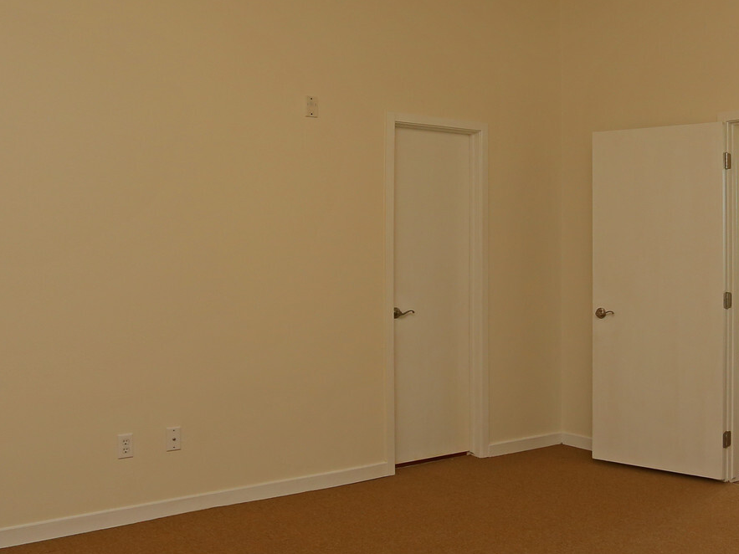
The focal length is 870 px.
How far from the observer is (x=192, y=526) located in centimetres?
433

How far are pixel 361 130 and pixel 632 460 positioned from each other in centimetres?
261

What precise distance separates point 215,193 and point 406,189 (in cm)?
130

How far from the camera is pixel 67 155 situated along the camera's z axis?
4179 mm

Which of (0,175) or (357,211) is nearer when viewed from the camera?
(0,175)

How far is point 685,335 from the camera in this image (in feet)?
16.5

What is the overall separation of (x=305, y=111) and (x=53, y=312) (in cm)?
167

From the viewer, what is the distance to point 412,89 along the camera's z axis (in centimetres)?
525

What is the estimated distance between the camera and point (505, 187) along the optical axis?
18.6 ft

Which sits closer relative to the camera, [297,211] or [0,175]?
[0,175]

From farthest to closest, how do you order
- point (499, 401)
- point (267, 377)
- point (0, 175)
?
point (499, 401) → point (267, 377) → point (0, 175)

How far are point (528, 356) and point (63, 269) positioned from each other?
303 centimetres

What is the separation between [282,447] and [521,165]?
2430 mm

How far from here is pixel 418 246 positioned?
5.43 m

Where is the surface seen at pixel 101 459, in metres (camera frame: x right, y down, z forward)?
(-1.25, 0.86, 4.31)

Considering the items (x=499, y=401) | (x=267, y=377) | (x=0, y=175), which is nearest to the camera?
(x=0, y=175)

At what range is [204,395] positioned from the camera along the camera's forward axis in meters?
4.56

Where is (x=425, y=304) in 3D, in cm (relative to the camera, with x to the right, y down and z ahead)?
(37, 17, 547)

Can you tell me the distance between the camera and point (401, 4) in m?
5.18

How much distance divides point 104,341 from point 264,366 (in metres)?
0.85

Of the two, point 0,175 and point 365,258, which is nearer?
point 0,175

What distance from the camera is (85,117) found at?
421 cm

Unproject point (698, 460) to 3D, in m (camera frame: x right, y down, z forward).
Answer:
(1.93, 1.07, 4.95)
